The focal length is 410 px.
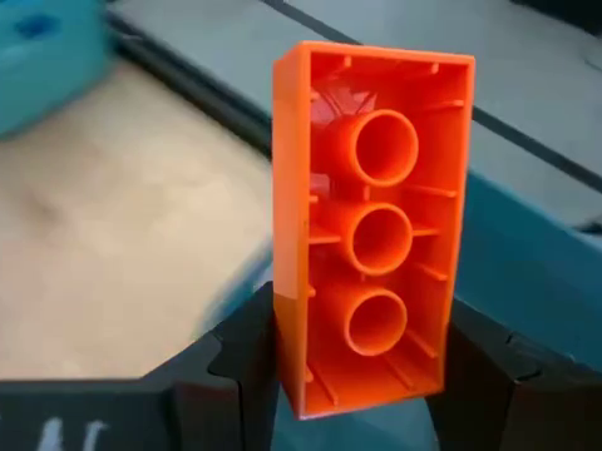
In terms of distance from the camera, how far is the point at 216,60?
0.934ft

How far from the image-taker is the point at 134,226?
0.757 feet

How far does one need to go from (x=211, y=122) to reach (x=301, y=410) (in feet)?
0.756

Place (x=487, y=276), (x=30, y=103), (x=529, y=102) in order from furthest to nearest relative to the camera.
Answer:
(x=529, y=102)
(x=30, y=103)
(x=487, y=276)

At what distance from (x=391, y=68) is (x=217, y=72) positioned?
22.9cm

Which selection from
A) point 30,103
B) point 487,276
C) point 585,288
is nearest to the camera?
point 585,288

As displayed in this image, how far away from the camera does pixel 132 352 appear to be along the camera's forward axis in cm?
19.7

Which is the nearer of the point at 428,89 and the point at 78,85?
the point at 428,89

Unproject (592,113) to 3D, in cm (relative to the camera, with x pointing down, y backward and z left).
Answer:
(-40.9, -144.9, -106.4)

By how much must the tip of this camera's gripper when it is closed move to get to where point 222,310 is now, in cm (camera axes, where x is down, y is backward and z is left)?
(0.9, -2.4, 3.7)

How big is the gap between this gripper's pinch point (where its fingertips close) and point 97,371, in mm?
146

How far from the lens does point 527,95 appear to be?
4.841ft

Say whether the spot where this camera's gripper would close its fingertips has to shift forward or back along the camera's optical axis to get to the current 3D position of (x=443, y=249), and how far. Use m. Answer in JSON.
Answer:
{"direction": "back", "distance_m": 0.032}

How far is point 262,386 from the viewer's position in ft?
0.239

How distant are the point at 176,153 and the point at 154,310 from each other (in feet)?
0.334

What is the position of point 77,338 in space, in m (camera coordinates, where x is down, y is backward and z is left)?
(0.056, -0.199, 0.111)

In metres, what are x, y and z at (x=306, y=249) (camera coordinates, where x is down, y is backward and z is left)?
(0.004, -0.069, -0.001)

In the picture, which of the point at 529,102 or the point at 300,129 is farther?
the point at 529,102

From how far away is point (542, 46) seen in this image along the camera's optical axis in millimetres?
1620

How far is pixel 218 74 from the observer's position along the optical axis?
275 millimetres

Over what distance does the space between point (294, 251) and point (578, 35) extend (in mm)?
2134

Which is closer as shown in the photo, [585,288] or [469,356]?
[469,356]

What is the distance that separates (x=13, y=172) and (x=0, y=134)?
0.028 metres

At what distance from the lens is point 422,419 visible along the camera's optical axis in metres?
0.182

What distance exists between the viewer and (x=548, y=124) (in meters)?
1.411

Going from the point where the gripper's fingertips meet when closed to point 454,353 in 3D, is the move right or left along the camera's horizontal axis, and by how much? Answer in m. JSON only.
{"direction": "right", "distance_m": 0.017}

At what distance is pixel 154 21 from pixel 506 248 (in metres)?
0.284
